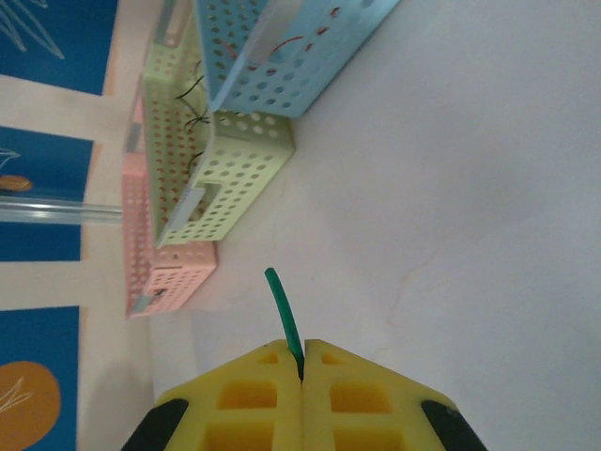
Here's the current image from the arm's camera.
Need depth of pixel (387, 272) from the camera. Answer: roughly 239 millimeters
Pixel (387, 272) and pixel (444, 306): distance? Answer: roughly 45 millimeters
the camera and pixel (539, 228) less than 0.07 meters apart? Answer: no
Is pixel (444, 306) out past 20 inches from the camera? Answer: no
